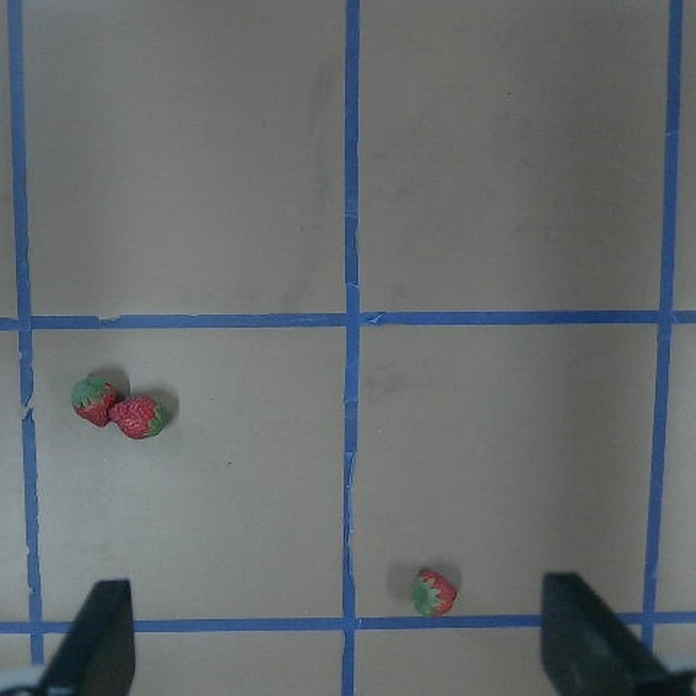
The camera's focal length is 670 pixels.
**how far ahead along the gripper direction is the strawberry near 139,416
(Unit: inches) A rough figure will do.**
About 12 inches along the axis.

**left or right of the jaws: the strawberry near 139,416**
For the strawberry near 139,416, it's left.

